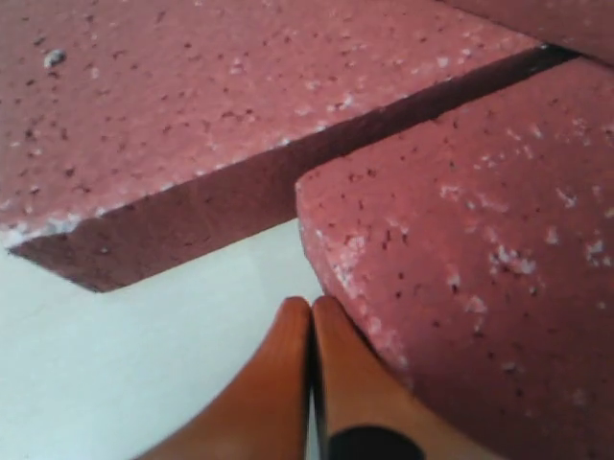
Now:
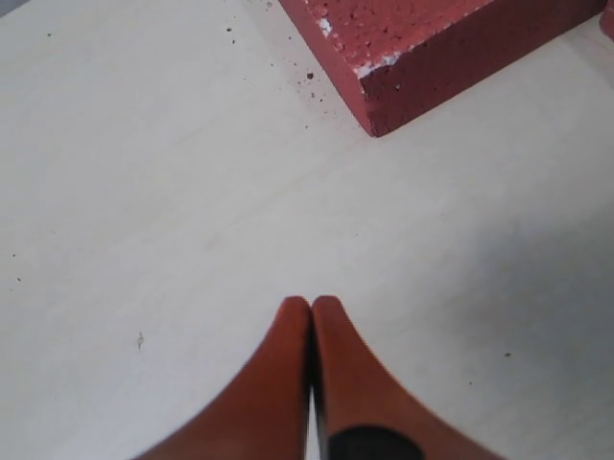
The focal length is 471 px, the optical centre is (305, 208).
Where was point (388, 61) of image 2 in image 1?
[59, 227]
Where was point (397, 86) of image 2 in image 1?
[103, 250]
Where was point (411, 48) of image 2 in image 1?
[99, 213]
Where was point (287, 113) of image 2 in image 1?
out of view
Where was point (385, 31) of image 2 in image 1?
[69, 172]
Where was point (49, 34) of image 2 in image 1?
out of view
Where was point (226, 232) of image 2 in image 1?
out of view
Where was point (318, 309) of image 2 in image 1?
on the gripper
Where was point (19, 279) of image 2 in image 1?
out of view
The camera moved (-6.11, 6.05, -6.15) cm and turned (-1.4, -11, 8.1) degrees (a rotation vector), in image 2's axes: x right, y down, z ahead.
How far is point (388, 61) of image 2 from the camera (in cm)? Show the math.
In image 1: (59, 227)
Lens distortion: small
With the camera's turn undone = (59, 227) rotated by (1.4, 11, -8.1) degrees = (169, 240)
Shift in x = 169 − 388 = -219 px
Pixels from centre = 169 − 305 = -136 px
Depth = (focal length × move right − pixels from centre × move ahead) ÷ shift = (471 × (-6.11) − (-136) × (-6.15)) ÷ (-219) = (-2877.81 − 836.4) ÷ (-219) = -3714.21 ÷ (-219) = 17.0 cm
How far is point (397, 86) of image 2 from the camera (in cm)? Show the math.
In image 1: (103, 250)
Lens distortion: small
With the camera's turn undone = (103, 250) rotated by (1.4, 11, -8.1) degrees = (210, 256)
Shift in x = 210 − 397 = -187 px
Pixels from centre = 210 − 305 = -95 px
Depth = (focal length × move right − pixels from centre × move ahead) ÷ shift = (471 × (-6.11) − (-95) × (-6.15)) ÷ (-187) = (-2877.81 − 584.25) ÷ (-187) = -3462.06 ÷ (-187) = 18.5 cm
